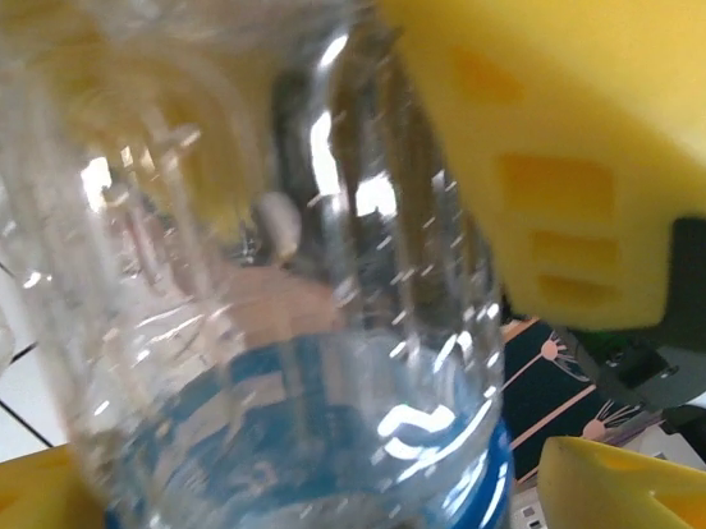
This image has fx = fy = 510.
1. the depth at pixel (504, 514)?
That's 82 millimetres.
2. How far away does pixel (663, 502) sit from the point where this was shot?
It's about 70 millimetres away.
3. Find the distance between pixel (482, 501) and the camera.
Depth: 79 millimetres.
